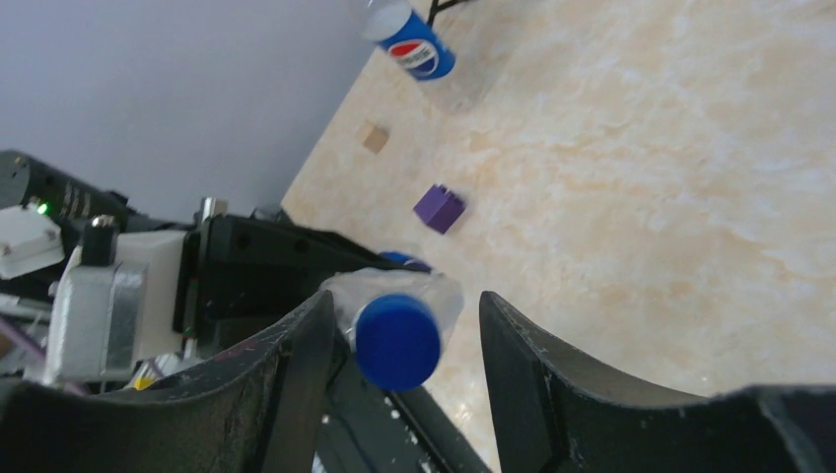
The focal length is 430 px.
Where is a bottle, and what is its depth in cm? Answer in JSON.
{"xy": [392, 25], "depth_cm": 40.9}
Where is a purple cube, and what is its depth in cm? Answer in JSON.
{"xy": [440, 207], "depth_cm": 45.0}
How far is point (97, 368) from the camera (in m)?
0.149
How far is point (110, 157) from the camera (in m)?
0.618
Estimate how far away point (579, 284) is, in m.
0.362
